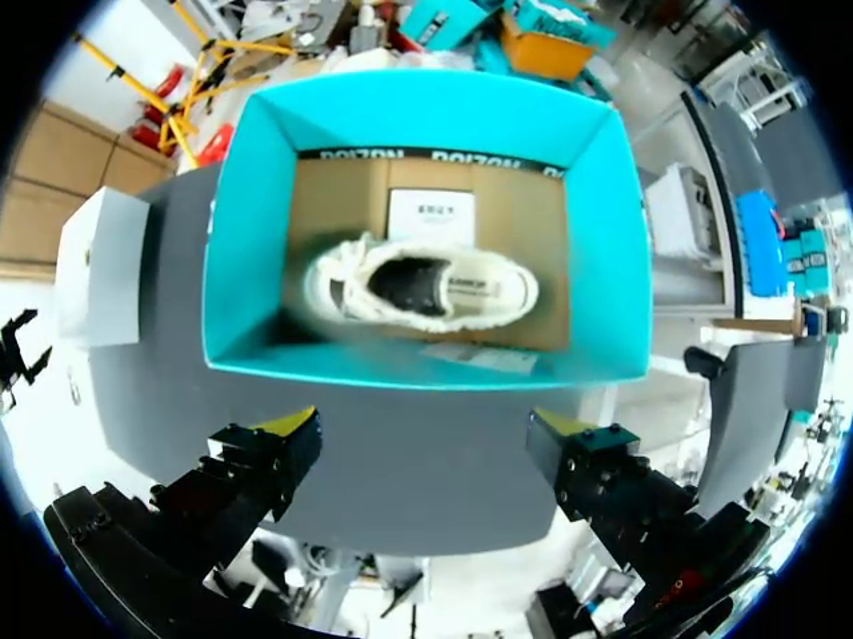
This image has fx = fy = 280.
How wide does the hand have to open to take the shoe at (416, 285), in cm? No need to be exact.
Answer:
Roughly 9cm
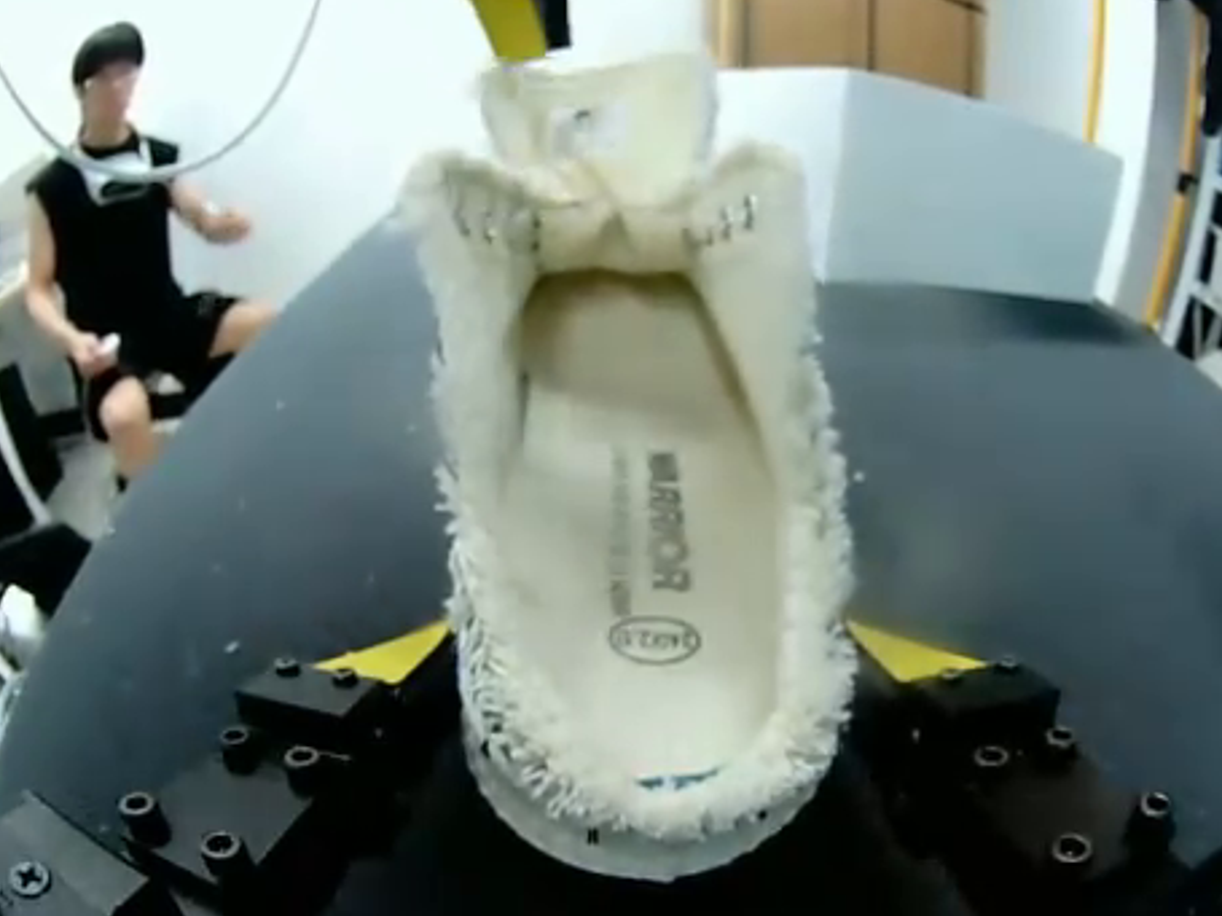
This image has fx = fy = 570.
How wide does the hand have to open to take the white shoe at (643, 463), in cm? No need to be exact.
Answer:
Roughly 8cm
